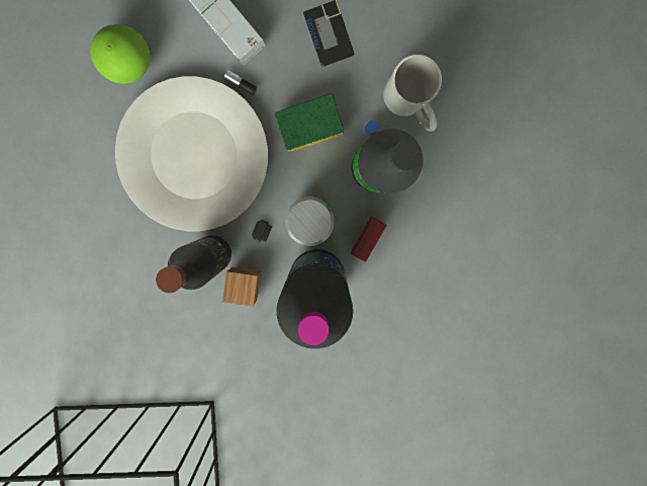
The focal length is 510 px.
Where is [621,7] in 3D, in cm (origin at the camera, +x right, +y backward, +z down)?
(44.9, -77.2, -35.5)

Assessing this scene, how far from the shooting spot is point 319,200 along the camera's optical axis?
2.243 ft

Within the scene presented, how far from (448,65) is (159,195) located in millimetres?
488

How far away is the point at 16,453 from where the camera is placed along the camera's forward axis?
2.783 ft

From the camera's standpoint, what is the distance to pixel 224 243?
0.792 metres

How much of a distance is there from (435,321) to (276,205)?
1.034ft

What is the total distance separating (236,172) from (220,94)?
0.118 m

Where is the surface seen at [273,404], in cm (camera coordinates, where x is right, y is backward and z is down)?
(-8.2, -83.9, 26.4)

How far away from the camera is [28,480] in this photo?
62.6 centimetres

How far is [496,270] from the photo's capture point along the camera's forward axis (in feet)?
2.674

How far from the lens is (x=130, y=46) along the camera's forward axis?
71.4cm

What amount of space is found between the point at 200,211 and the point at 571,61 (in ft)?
2.012

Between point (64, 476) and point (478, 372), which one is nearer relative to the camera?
point (64, 476)

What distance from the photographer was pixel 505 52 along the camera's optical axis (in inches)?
30.67

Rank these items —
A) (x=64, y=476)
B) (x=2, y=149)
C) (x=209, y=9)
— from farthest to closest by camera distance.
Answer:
(x=2, y=149) > (x=209, y=9) > (x=64, y=476)

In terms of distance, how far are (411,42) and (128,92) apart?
0.440 m

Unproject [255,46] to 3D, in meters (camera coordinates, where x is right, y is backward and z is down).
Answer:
(-0.099, -0.745, -0.286)

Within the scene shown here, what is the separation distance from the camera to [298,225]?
68.5cm

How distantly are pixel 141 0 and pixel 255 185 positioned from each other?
1.069 ft

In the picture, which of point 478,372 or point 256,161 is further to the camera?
point 478,372

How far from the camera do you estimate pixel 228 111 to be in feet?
2.554

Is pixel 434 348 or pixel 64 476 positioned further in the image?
pixel 434 348

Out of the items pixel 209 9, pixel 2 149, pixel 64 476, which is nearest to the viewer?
pixel 64 476
